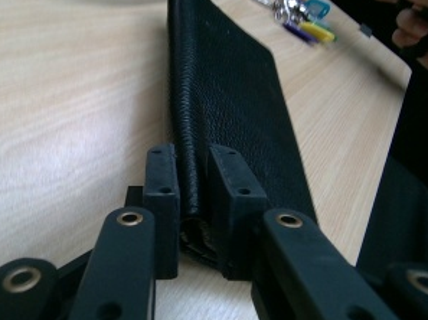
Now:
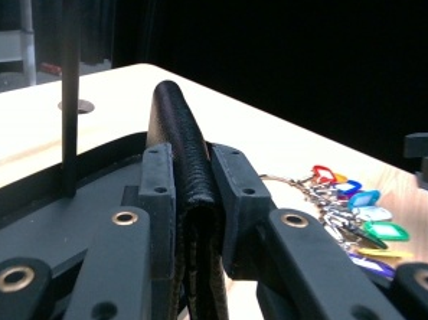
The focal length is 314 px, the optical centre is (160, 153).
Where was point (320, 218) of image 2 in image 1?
[279, 2]
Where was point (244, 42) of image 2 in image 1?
out of view
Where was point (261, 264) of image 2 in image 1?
on the gripper
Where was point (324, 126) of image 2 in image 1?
hidden
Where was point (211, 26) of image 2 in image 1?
out of view
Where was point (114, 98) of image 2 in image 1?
out of view
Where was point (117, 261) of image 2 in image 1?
on the gripper
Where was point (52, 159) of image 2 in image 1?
out of view
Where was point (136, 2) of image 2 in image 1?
out of view
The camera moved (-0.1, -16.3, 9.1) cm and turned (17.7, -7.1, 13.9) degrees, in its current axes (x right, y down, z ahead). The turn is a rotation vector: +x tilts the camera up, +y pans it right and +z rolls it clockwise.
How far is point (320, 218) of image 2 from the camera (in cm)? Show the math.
In image 1: (279, 2)
Lens distortion: small
Corrected for the turn = (279, 2) rotated by (-17.7, 7.1, -13.9) degrees = (283, 78)
Shift in y = 78 − 218 = -140 px
Pixels from centre = 78 − 153 = -75 px
Depth = (focal length × move down − pixels from centre × move ahead) ÷ shift = (314 × (-16.3) − (-75) × 9.1) ÷ (-140) = (-5118.2 − (-682.5)) ÷ (-140) = -4435.7 ÷ (-140) = 31.7 cm
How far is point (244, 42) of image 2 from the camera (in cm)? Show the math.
In image 1: out of view, so can't triangulate
Depth ≈ 122.9 cm
